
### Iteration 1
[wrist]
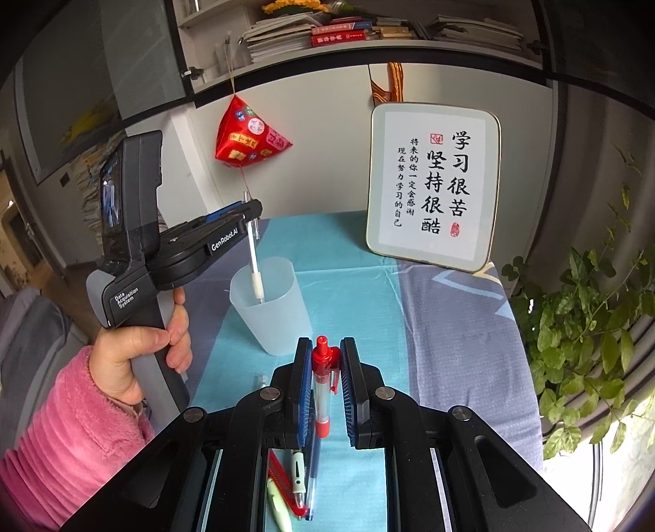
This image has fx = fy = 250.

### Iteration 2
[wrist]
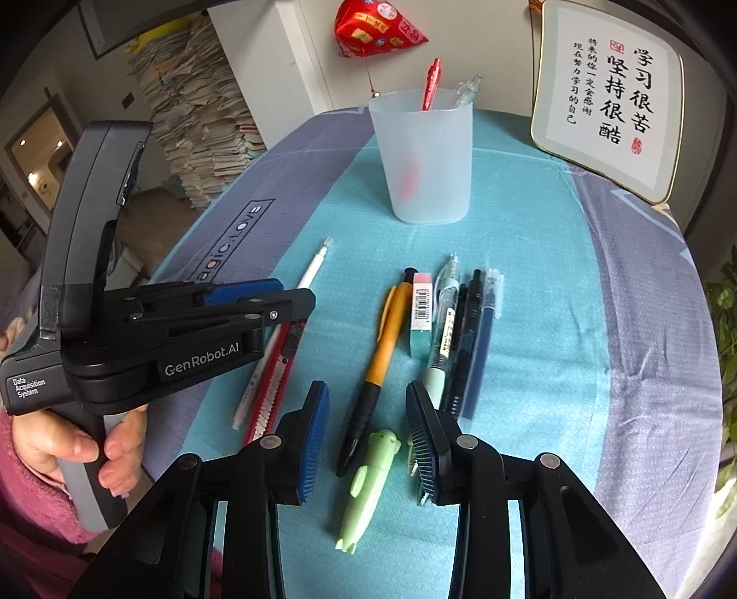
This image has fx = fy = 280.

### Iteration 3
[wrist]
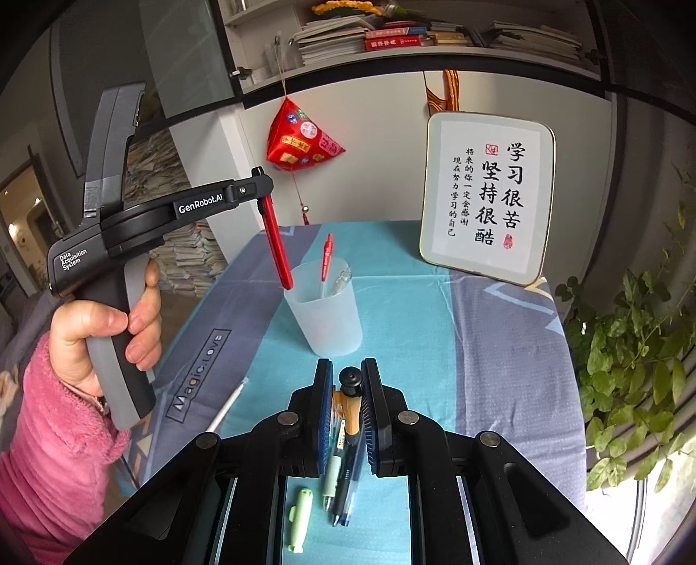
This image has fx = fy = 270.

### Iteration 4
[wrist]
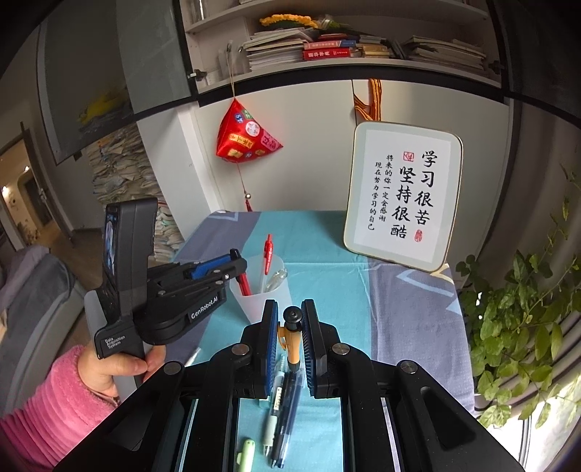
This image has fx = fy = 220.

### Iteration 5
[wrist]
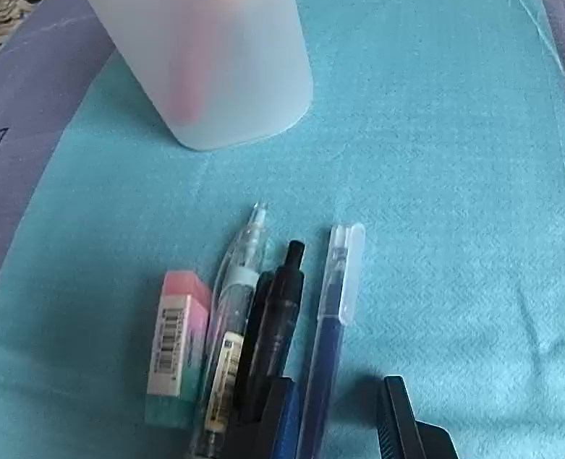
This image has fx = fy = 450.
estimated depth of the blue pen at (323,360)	12.7cm
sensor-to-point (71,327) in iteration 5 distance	16.0cm
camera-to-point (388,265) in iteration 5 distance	14.1cm
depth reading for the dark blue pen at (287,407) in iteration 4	21.7cm
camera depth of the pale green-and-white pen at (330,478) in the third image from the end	20.2cm
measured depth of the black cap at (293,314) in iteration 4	11.2cm
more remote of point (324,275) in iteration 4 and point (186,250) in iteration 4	point (186,250) in iteration 4
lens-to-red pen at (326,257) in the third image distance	28.6cm
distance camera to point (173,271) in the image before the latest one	21.7cm
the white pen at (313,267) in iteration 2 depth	21.0cm
